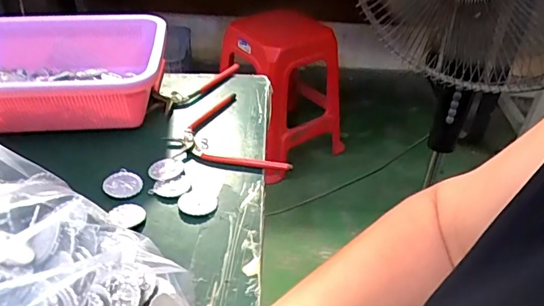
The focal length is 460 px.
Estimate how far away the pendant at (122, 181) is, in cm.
47.5
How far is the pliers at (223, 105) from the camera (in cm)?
54.0
